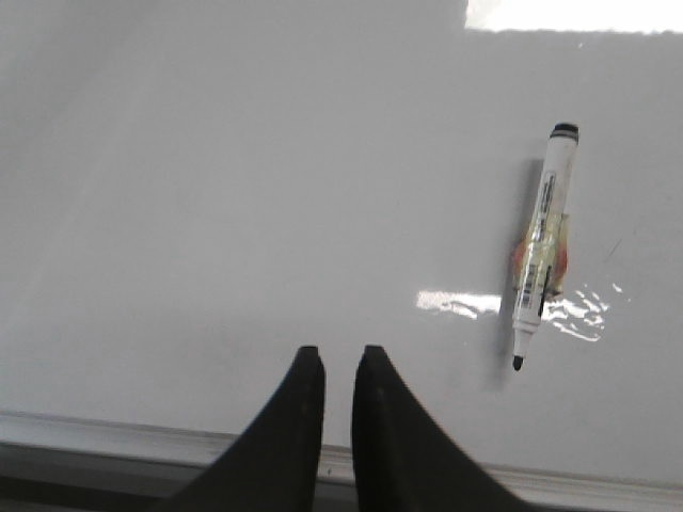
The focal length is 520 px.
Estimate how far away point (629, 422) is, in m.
0.296
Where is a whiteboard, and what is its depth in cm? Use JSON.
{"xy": [240, 181], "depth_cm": 33.2}
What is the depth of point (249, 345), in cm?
31.6
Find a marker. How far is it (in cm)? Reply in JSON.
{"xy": [544, 256], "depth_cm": 29.0}
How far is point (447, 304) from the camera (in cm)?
31.2
